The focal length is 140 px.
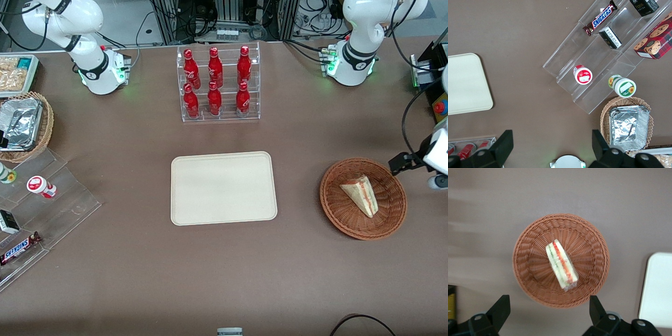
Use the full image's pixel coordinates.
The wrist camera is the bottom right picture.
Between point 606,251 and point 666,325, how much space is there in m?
0.37

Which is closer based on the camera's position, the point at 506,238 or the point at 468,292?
the point at 506,238

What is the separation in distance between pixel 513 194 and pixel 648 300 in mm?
583

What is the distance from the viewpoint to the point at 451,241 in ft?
1.51

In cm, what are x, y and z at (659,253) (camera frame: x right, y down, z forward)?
(33.1, -0.2, 45.0)

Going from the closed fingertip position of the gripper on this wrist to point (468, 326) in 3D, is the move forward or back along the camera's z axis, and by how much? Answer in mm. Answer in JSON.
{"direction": "back", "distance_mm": 66}

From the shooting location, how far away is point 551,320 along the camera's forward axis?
0.50 metres

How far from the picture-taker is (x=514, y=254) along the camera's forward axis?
0.41 metres

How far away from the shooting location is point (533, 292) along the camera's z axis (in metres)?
0.43

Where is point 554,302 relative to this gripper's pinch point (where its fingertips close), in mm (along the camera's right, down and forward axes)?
(-7, 104, 273)

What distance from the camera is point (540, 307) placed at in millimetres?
491

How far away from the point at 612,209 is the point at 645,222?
4.48 inches

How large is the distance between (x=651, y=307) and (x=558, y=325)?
341mm

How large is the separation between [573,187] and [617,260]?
0.920 feet

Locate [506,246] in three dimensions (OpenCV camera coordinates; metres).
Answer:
(-0.184, -0.026, 0.460)

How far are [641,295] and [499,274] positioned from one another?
506 mm

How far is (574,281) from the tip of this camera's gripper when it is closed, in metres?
0.18

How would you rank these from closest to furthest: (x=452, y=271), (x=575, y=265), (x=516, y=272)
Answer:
1. (x=516, y=272)
2. (x=575, y=265)
3. (x=452, y=271)

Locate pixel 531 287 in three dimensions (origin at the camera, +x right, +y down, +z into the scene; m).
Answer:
(-0.097, 0.110, 0.440)

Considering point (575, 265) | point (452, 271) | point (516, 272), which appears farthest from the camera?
point (452, 271)

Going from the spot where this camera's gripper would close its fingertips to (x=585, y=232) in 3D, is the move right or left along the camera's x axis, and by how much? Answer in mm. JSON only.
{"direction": "right", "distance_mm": 88}

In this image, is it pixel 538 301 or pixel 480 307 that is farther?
pixel 480 307

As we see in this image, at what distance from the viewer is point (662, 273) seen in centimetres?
46.1

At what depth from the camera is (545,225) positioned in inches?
16.32

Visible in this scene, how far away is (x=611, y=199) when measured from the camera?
0.43m

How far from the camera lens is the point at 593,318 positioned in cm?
13.0

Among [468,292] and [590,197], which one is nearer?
[590,197]
